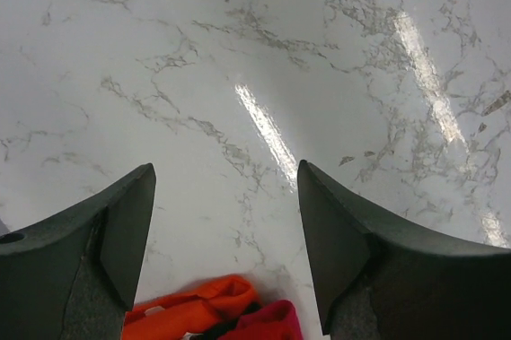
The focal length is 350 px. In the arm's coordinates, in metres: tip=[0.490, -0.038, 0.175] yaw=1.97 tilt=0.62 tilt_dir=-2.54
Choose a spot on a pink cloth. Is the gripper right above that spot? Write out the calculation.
Pink cloth: at (280, 310)
Going straight down, the gripper lands at: (253, 96)
Gap right in the picture ≈ 0.030 m
Gap up in the picture ≈ -0.211 m
Picture right, in the arm's axes = (cos(yaw), sin(yaw)) = (cos(1.97), sin(1.97)) = (-0.389, 0.921)
Picture up, in the arm's axes = (-sin(yaw), cos(yaw)) = (-0.921, -0.389)
Move = gap right × picture right + gap up × picture up = 0.030 × (-0.389, 0.921) + (-0.211) × (-0.921, -0.389) = (0.183, 0.110) m
New position = tip + move = (0.490, -0.038) + (0.183, 0.110) = (0.673, 0.072) m
Length of the move = √(0.183² + 0.110²) = 0.214 m
Lined up (within 0.02 m)? 0.214 ≥ 0.02, so no
